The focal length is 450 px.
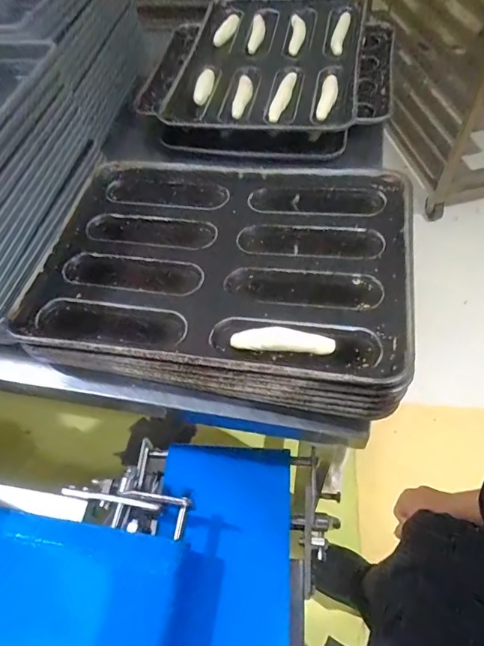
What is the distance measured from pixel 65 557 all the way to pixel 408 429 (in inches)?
48.26

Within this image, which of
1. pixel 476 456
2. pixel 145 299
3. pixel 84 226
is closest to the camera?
pixel 145 299

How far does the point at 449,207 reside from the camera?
6.918 ft

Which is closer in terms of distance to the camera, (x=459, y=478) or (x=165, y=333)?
(x=165, y=333)

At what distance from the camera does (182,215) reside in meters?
0.747

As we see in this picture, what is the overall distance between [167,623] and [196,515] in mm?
140

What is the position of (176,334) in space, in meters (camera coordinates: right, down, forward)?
(-0.088, 0.016, 0.607)

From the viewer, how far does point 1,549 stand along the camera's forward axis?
2.001ft

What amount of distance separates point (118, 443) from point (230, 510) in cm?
96.8

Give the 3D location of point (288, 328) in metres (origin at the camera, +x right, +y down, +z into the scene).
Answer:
(0.059, 0.007, 0.574)

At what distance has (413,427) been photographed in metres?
1.533

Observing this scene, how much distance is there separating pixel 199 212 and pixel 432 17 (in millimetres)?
2324

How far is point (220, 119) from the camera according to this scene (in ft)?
2.996

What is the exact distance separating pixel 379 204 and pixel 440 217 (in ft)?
5.402

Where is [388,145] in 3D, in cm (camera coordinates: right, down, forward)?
(70.9, -85.8, 218.0)

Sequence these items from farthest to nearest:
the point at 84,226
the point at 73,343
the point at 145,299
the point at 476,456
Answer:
1. the point at 476,456
2. the point at 84,226
3. the point at 145,299
4. the point at 73,343

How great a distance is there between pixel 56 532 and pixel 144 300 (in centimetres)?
34.4

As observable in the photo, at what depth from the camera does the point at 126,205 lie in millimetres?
771

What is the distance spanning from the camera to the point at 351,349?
21.83 inches

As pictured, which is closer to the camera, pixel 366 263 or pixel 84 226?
pixel 366 263

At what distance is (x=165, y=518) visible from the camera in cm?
69.9

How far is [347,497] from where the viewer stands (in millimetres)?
1504

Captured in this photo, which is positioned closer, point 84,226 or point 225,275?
point 225,275
